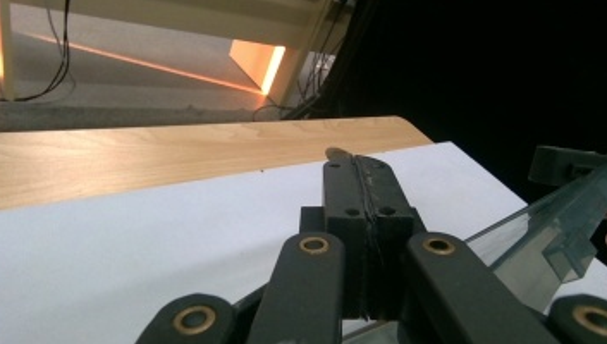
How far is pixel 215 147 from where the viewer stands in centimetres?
39.5

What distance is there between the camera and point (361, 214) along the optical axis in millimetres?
82

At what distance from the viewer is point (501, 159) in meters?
1.166

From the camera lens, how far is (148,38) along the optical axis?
2054 millimetres

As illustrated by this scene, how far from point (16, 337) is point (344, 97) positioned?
58.48 inches

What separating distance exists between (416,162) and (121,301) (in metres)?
0.404

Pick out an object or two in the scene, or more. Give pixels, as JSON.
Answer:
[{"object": "lid", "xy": [552, 234]}]

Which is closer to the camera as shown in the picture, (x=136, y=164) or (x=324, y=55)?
(x=136, y=164)

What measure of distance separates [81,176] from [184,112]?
143.8cm

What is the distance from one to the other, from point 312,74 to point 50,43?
1.185 meters

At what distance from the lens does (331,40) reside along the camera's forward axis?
1906 mm

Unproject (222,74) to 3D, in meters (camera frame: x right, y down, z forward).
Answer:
(-0.441, -0.532, 2.075)

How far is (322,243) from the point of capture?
0.074m

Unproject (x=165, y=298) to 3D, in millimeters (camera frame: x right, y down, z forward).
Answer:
(-82, 75, 222)

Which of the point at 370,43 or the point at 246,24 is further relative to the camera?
the point at 246,24

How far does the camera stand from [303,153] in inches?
17.75

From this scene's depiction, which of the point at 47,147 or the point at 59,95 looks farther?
the point at 59,95

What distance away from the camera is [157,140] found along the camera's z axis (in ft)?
1.201
